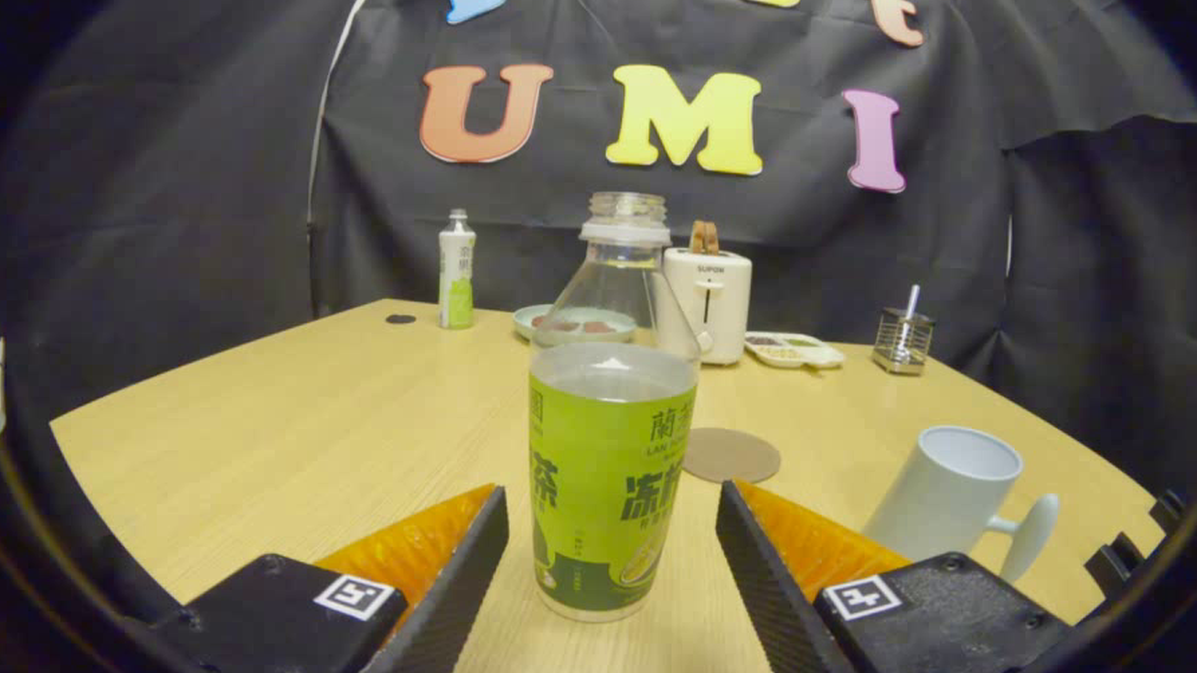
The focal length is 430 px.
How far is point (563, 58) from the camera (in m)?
0.822
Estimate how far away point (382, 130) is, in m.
0.805
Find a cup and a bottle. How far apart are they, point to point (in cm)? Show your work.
Cup: at (944, 500), depth ≈ 14.5 cm
Bottle: at (615, 353), depth ≈ 13.9 cm
Gap in the image plane ≈ 18.2 cm
Depth gap = 14.5 - 13.9 = 0.6 cm
Distance = √(gap in the image plane² + depth gap²) = √(18.2² + 0.6²) = 18.2 cm
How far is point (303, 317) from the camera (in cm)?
83.0
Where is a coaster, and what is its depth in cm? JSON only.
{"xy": [729, 453], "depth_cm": 34.7}
